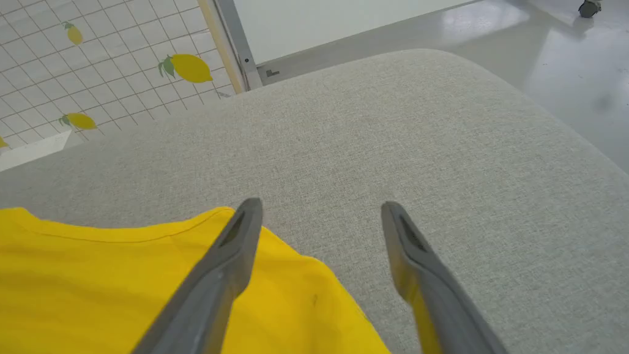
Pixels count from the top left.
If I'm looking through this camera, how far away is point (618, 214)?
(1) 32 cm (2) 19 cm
(2) 19 cm
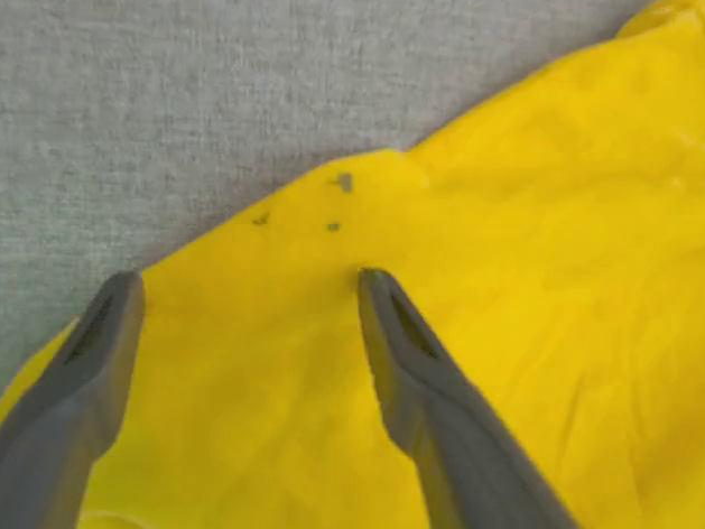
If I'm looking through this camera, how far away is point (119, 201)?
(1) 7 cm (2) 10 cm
(2) 10 cm
